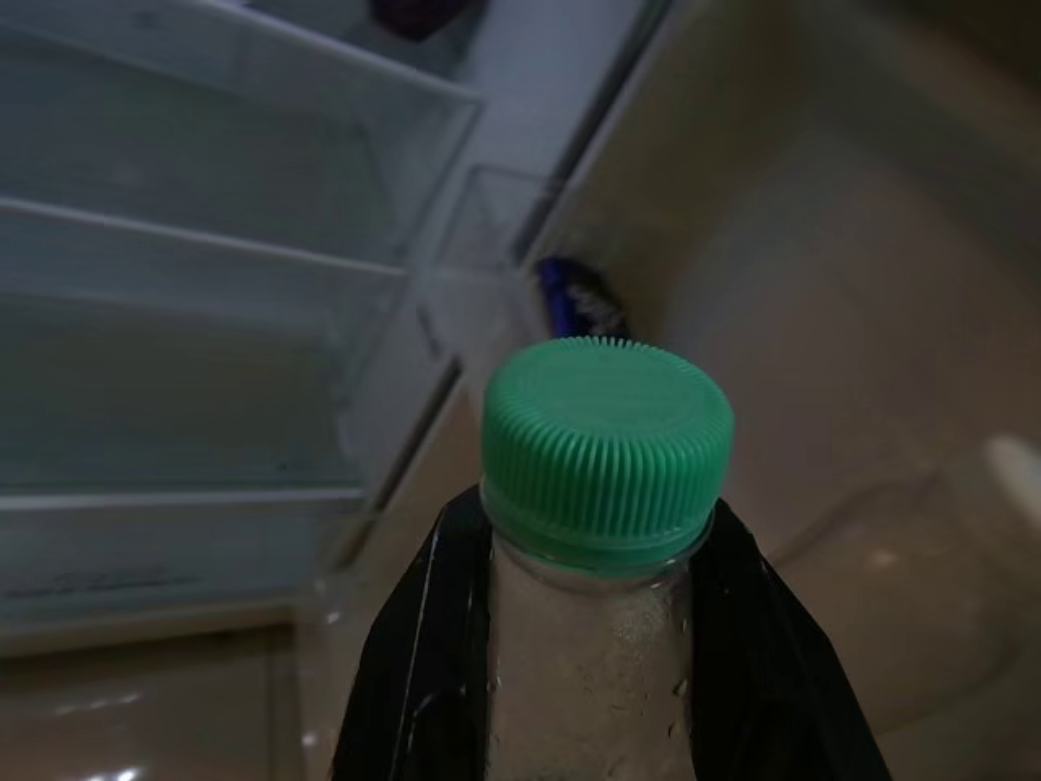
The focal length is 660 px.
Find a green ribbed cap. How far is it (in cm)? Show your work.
Position in the image: (605, 435)
Opposite edges: (483, 441), (725, 471)
Size in the image = √((725 - 483)² + (471 - 441)²) = 244 px
True size ≈ 2.7 cm
Depth = focal length · true size / size in the image = 660 · 2.7 / 244 = 7.3 cm
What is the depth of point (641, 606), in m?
0.08
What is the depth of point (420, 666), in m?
0.07
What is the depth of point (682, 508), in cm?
6.9
